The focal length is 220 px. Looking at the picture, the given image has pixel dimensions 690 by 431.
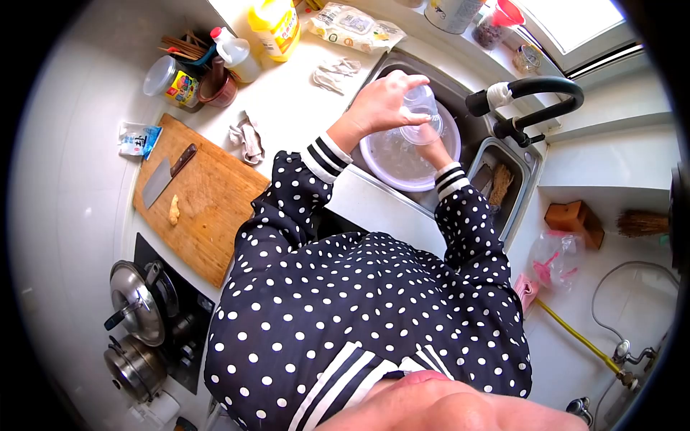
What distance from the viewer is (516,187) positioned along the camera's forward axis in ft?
1.950

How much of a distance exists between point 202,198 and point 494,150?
3.016 feet

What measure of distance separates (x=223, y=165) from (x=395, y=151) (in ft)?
1.642

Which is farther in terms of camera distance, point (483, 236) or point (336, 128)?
point (483, 236)

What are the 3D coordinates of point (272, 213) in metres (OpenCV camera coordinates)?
(-0.103, -0.009, 0.284)

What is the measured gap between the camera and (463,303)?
0.267 meters

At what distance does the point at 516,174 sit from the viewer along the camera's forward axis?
23.28 inches

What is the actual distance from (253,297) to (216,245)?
41.3cm

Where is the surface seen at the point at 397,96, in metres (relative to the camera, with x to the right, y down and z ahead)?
(0.065, -0.166, 0.259)

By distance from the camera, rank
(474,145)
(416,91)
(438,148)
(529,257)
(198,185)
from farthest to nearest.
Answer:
(474,145), (529,257), (198,185), (438,148), (416,91)

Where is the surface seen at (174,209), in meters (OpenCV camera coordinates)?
(-0.498, -0.029, 0.482)

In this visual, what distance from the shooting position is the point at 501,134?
0.513 m

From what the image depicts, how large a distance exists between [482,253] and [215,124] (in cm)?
71.0

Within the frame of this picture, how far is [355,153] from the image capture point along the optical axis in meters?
0.725

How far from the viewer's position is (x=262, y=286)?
207 millimetres

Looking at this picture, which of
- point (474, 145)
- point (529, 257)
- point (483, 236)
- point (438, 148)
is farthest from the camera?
point (474, 145)

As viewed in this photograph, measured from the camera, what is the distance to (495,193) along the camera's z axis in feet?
2.035

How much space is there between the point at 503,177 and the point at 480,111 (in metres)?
0.395

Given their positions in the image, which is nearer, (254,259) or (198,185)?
(254,259)

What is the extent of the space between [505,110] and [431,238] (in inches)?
19.18

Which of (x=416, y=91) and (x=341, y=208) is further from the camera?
(x=341, y=208)

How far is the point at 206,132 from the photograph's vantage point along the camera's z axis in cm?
50.5

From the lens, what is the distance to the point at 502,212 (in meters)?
0.616
